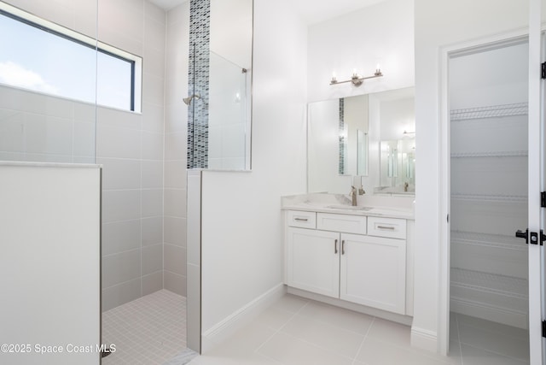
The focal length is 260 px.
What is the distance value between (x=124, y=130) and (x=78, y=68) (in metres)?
1.29

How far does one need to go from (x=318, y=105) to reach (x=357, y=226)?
1.54 m

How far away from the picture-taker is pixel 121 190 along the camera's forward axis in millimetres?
2512

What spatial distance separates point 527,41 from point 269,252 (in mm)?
2473

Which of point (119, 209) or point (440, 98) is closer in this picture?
point (440, 98)

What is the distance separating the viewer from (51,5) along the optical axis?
1386 mm

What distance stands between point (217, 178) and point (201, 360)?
124cm

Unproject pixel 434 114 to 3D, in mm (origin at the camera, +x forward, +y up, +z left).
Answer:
(1851, 484, -1146)

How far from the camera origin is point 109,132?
2418mm

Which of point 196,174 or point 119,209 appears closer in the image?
point 196,174

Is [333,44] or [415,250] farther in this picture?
[333,44]

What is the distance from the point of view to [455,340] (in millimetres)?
2008

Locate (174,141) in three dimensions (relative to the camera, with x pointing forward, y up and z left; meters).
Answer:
(2.82, 0.44, 1.06)

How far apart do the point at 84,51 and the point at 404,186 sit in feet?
9.11

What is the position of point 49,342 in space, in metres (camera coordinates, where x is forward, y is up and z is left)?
(1.13, -0.69, 0.96)

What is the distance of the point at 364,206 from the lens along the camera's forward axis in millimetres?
2865

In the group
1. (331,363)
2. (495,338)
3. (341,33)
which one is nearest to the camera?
(331,363)

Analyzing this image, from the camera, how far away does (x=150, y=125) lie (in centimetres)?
277

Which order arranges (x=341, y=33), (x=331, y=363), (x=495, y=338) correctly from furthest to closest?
(x=341, y=33) > (x=495, y=338) > (x=331, y=363)

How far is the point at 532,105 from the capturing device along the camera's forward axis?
1.25 metres

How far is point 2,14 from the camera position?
1129 mm

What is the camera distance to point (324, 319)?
90.4 inches

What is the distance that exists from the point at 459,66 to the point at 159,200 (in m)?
3.26
